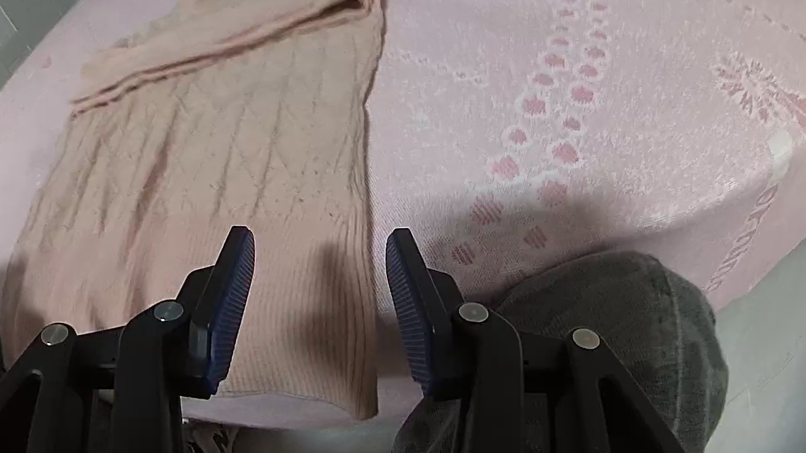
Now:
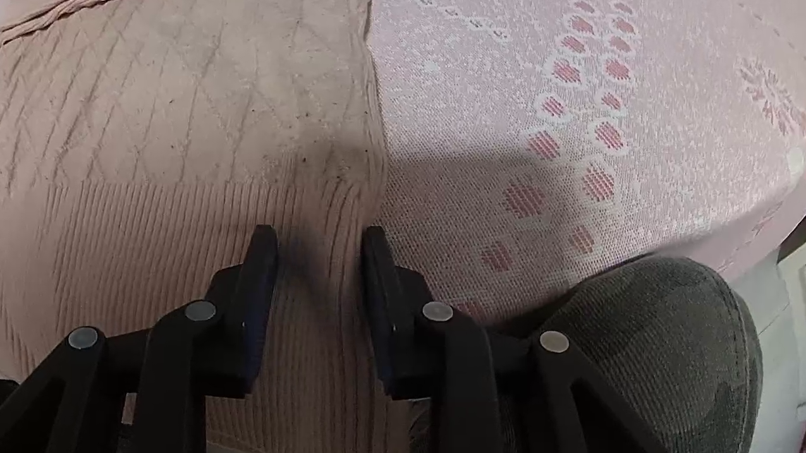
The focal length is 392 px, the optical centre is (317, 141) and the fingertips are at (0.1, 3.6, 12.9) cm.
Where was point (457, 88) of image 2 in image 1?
[440, 131]
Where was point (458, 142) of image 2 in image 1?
[437, 172]
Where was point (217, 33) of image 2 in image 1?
[256, 101]
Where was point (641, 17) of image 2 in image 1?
[615, 40]
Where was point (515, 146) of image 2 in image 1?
[482, 171]
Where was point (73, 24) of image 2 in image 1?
[143, 97]
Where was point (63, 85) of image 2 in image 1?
[138, 144]
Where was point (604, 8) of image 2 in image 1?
[579, 39]
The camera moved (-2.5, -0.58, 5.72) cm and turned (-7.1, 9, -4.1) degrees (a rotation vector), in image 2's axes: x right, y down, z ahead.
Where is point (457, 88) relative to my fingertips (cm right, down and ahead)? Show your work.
Match in image 1: (440, 131)
Lens distortion: small
Without the rotation = (440, 131) rotated by (7.1, -9, 4.1) degrees = (378, 90)
Shift in x = 378 - 457 = -79 px
Pixels from centre = 378 - 317 = 61 px
Depth = (focal length * move right - pixels from centre * move ahead) / shift = (392 * (-2.5) - 61 * 5.72) / (-79) = (-980 - 348.92) / (-79) = -1328.92 / (-79) = 16.8 cm
Right of the camera ~ 6.4 cm
Down from the camera ~ -2.4 cm
From the fingertips = (right, down, depth) - fingertips = (6.4, -2.4, 16.8) - (0.1, 3.6, 12.9) = (6.3, -6.0, 3.9) cm
If I closed now, would that point be between the fingertips? no
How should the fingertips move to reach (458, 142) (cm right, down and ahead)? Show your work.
Match in image 1: (437, 172)
Lens distortion: small
Without the rotation = (437, 172) rotated by (7.1, -9, 4.1) degrees = (371, 129)
Shift in x = 371 - 458 = -87 px
Pixels from centre = 371 - 317 = 54 px
Depth = (focal length * move right - pixels from centre * move ahead) / shift = (392 * (-2.5) - 54 * 5.72) / (-87) = (-980 - 308.88) / (-87) = -1288.88 / (-87) = 14.8 cm
Right of the camera ~ 5.6 cm
Down from the camera ~ 0.1 cm
From the fingertips = (right, down, depth) - fingertips = (5.6, 0.1, 14.8) - (0.1, 3.6, 12.9) = (5.5, -3.5, 1.9) cm
If I closed now, would that point be between the fingertips? no
